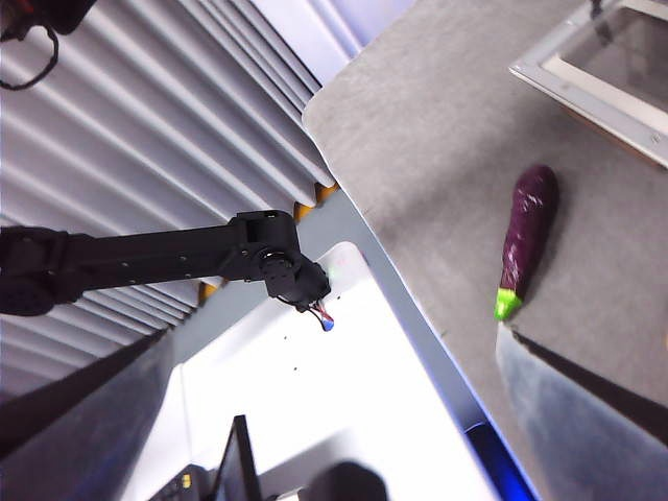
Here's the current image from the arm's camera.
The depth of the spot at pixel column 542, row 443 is 10.9 cm.
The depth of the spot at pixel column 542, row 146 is 54.6 cm.
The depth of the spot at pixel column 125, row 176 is 155.7 cm.
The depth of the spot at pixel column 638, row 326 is 40.6 cm.
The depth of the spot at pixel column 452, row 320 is 50.5 cm.
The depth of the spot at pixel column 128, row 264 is 46.6 cm.
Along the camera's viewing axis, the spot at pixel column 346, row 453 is 50.0 cm out.
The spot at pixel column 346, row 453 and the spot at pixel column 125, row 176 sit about 135.6 cm from each other.
